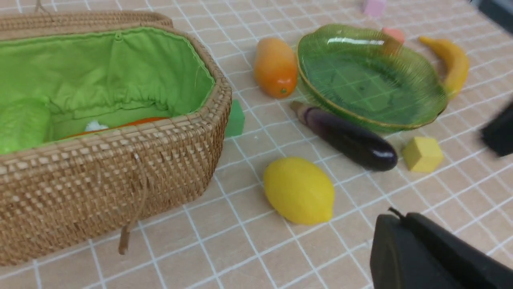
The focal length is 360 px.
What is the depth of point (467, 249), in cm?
9.1
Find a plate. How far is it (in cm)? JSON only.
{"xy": [372, 76], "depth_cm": 65.4}
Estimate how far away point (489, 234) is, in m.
0.478
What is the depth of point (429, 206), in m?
0.489
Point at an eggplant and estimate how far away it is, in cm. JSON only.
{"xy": [348, 136], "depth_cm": 46.5}
